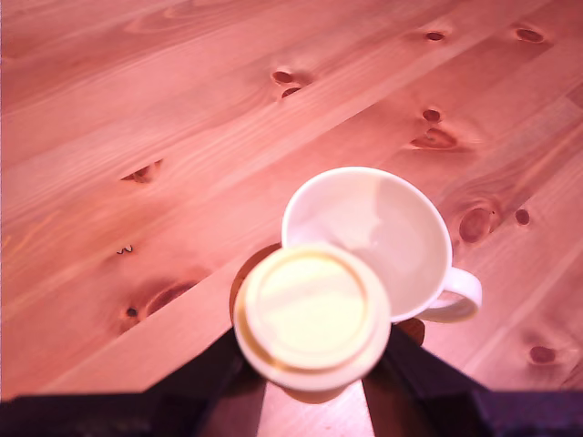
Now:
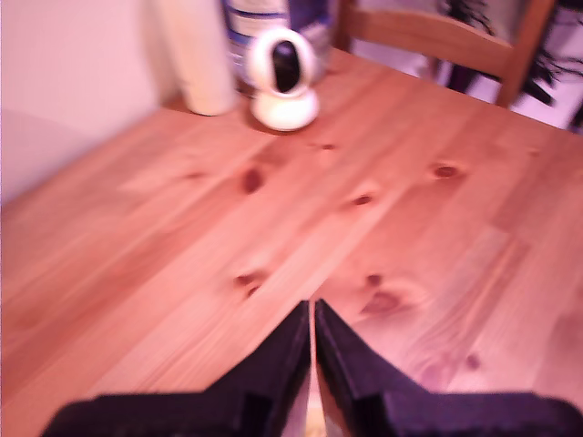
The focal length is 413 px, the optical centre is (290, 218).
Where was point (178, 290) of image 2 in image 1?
[205, 66]
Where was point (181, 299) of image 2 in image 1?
[209, 76]
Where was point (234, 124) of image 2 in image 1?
out of view
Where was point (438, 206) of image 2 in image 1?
[515, 65]
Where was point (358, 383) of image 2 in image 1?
on the gripper
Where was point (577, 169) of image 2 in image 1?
out of view
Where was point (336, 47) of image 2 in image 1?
out of view
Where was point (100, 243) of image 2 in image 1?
out of view
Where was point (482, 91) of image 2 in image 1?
out of view
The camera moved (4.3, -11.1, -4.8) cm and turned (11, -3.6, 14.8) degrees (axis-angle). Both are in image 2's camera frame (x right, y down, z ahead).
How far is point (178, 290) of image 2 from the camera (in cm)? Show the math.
Match in image 1: (205, 66)
Lens distortion: small
Corrected for the turn = (205, 66) rotated by (-11, 3.6, -14.8) degrees = (211, 173)
Shift in y = 173 - 290 = -117 px
Pixels from centre = 173 - 218 = -45 px
Depth = (focal length * move down - pixels from centre * move ahead) / shift = (413 * (-11.1) - (-45) * (-4.8)) / (-117) = (-4584.3 - 216) / (-117) = -4800.3 / (-117) = 41.0 cm
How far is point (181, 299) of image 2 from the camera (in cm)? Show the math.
Match in image 1: (209, 76)
Lens distortion: small
Corrected for the turn = (209, 76) rotated by (-11, 3.6, -14.8) degrees = (216, 181)
Shift in y = 181 - 299 = -118 px
Pixels from centre = 181 - 218 = -37 px
Depth = (focal length * move down - pixels from centre * move ahead) / shift = (413 * (-11.1) - (-37) * (-4.8)) / (-118) = (-4584.3 - 177.6) / (-118) = -4761.9 / (-118) = 40.4 cm
